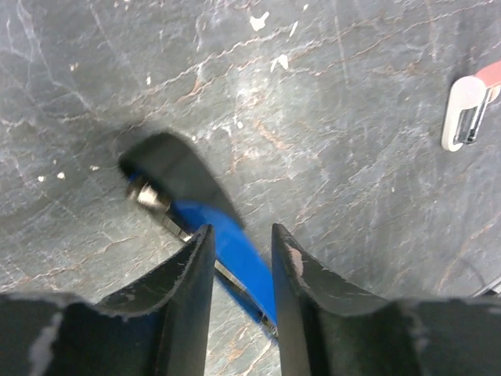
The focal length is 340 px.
[request] From the tips of the fingers, how far is it to the stapler @ (175, 188)? Answer in a sentence.
[reply] I estimate 36 mm.
